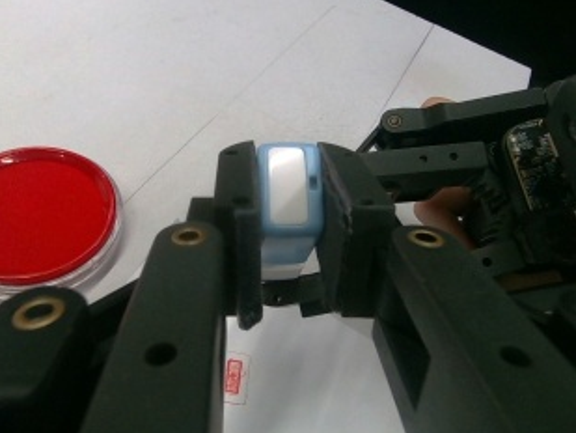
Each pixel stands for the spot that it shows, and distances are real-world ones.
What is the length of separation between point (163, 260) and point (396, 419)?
16.2 centimetres

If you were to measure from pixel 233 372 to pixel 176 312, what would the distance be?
0.132 m

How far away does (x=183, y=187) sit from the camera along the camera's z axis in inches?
8.93

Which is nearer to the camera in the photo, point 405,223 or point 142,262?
point 142,262

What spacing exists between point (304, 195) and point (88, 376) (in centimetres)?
6.3

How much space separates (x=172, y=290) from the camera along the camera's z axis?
0.064 metres

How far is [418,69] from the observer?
0.370 m

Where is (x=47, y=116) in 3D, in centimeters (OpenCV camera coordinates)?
(-14.2, -5.9, 22.7)

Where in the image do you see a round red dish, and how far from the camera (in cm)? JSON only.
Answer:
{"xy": [28, 217], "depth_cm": 17.8}

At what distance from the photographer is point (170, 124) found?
25.1 centimetres

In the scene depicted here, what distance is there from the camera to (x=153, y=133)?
0.242 metres

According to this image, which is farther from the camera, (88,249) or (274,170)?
(88,249)

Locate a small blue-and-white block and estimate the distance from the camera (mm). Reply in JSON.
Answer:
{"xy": [286, 193], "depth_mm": 104}

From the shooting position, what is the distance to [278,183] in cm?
10.4

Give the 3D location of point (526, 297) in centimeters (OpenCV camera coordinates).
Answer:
(7.5, 2.6, 13.3)

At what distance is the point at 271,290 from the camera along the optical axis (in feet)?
0.458

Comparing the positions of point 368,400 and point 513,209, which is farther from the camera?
point 368,400

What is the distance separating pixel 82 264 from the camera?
173 mm
